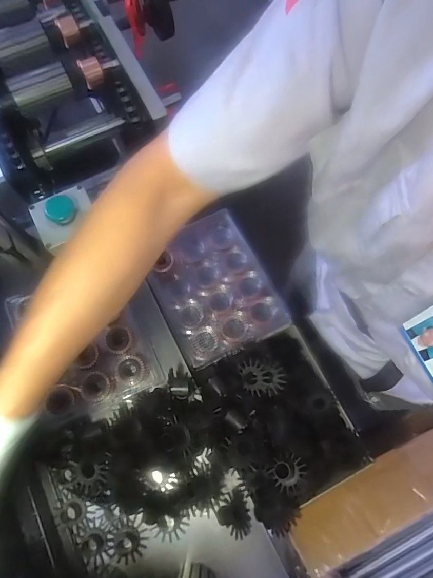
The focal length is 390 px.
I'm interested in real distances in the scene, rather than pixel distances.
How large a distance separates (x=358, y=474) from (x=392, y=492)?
0.045m

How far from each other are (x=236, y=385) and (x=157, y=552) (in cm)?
21.3

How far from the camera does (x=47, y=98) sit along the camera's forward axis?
567mm

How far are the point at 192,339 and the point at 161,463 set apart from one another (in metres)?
0.174

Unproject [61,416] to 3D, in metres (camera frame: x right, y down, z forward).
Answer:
(-0.189, 0.155, 0.472)

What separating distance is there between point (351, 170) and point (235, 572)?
453 millimetres

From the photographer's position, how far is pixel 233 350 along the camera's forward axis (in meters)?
0.550

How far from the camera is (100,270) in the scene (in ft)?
0.972

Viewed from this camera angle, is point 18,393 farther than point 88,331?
No

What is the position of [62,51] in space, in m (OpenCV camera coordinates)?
(-0.244, -0.378, 0.617)

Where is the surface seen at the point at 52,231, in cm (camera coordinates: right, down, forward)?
(-21.9, -7.7, 51.8)

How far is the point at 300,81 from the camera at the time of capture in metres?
0.240

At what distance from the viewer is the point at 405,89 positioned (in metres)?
0.221

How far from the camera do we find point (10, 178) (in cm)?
58.7

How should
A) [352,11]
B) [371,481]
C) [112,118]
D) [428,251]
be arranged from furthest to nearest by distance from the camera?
[112,118] > [371,481] > [428,251] > [352,11]

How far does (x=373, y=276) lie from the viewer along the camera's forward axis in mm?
351

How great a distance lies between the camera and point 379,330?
1.375ft

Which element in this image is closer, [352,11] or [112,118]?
[352,11]

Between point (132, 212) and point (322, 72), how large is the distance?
16.2 cm

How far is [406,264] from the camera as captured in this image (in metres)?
0.300

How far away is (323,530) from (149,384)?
27.5 centimetres

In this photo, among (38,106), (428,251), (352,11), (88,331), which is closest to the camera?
(352,11)

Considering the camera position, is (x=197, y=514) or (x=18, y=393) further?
(x=197, y=514)
